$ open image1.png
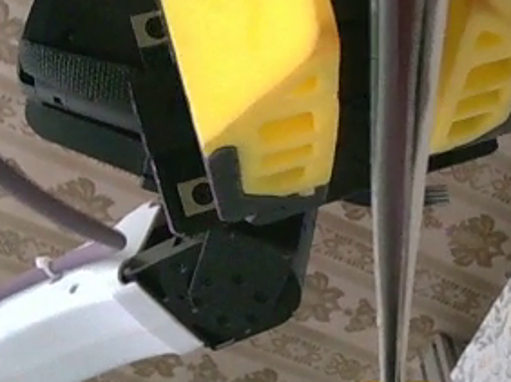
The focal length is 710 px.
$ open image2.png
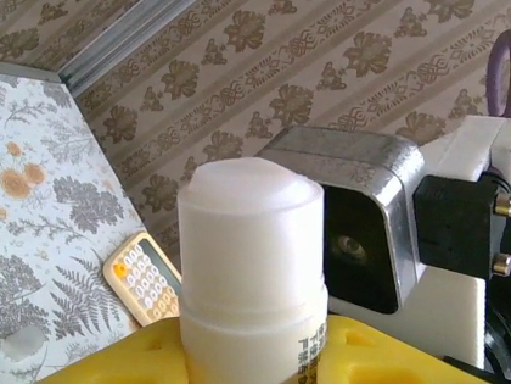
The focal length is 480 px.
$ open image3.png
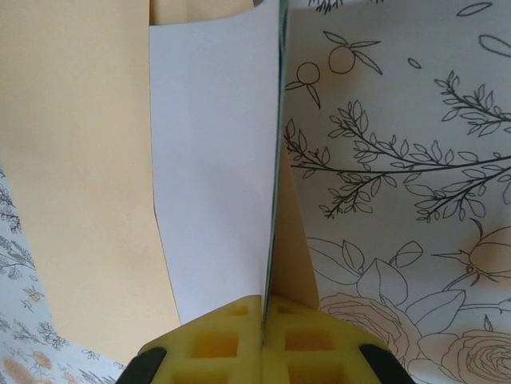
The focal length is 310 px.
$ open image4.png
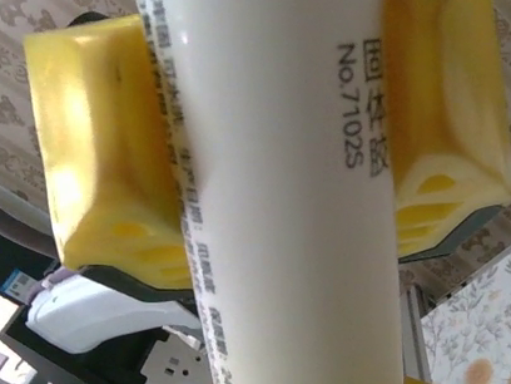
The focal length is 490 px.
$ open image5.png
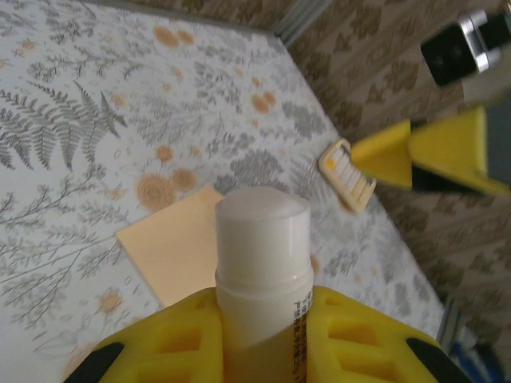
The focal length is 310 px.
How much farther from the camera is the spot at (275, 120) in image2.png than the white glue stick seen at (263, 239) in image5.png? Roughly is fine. 679 millimetres.
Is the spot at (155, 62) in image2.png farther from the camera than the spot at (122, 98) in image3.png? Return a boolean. True
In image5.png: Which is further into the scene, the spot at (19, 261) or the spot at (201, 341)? The spot at (19, 261).
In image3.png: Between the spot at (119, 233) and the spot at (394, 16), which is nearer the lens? The spot at (394, 16).
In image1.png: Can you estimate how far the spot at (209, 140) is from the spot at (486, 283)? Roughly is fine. 729 millimetres.
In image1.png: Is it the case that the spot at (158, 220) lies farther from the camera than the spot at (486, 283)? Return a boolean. False
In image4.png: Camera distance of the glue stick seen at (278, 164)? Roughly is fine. 44 millimetres.
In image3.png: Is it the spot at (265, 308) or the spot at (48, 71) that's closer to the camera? The spot at (265, 308).
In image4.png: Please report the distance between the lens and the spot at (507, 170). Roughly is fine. 60 millimetres.
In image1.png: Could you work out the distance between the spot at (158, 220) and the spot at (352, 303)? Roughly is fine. 504 millimetres.
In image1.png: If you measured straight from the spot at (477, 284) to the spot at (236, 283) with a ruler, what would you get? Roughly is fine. 567 millimetres.
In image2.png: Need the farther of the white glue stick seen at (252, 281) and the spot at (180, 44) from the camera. The spot at (180, 44).
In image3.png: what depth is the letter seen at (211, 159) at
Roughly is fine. 95 millimetres.
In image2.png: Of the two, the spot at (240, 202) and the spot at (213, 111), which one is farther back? The spot at (213, 111).
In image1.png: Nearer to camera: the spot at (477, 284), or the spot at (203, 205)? The spot at (203, 205).
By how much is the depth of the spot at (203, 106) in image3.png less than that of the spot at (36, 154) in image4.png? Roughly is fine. 653 millimetres.
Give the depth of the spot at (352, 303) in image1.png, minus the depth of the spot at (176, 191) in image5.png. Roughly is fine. 455 millimetres.
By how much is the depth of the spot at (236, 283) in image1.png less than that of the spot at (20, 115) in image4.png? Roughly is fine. 422 millimetres.
